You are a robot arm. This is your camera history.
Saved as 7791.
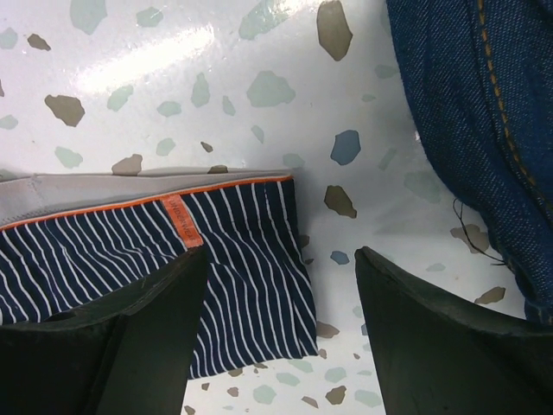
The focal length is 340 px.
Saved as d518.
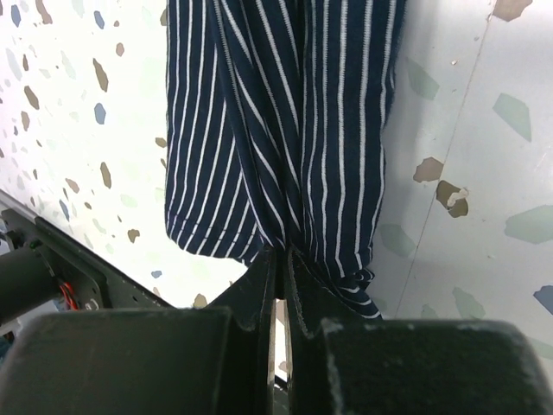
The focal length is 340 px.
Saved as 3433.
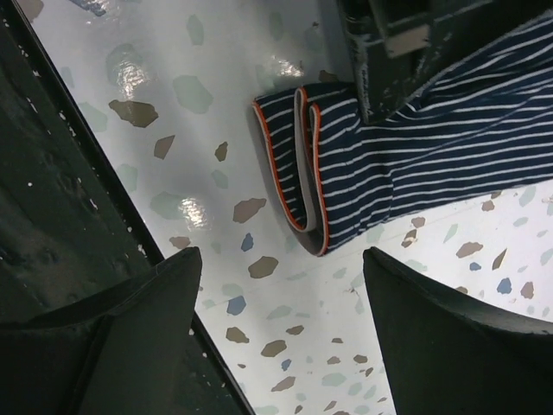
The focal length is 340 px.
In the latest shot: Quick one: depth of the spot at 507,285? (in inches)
10.5 inches.
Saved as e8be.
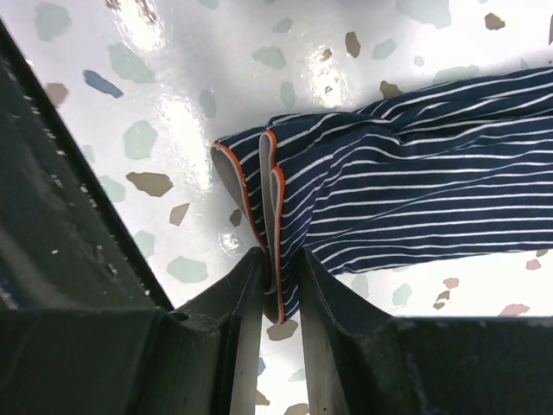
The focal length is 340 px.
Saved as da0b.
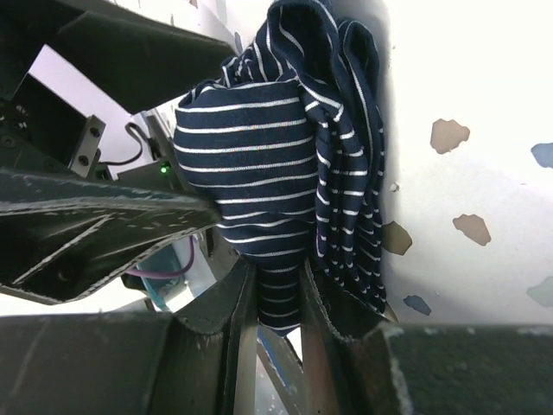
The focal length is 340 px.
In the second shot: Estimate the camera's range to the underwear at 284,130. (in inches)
5.0 inches.
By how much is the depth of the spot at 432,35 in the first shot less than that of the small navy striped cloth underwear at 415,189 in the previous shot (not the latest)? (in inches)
2.5 inches.
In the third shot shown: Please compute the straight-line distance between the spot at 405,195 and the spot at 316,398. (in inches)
7.3 inches.
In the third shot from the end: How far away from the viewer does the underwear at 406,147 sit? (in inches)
6.9 inches.
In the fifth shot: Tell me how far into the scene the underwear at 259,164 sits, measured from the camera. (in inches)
4.2 inches.
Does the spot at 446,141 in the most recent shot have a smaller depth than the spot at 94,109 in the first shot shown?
Yes.
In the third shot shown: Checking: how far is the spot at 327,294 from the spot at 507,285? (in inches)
6.0 inches.
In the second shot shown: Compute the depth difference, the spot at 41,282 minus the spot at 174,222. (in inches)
5.7 inches.
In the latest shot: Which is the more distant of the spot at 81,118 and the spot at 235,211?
The spot at 81,118.
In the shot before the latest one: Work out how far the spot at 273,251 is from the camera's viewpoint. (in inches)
5.2 inches.
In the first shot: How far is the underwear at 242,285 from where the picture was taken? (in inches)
7.2 inches.
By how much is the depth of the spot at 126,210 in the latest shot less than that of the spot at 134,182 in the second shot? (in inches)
4.6 inches.
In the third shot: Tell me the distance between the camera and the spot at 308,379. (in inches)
10.4 inches.
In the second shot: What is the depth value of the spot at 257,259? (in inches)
4.9 inches.
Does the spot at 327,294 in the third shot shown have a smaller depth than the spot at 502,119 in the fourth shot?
No.
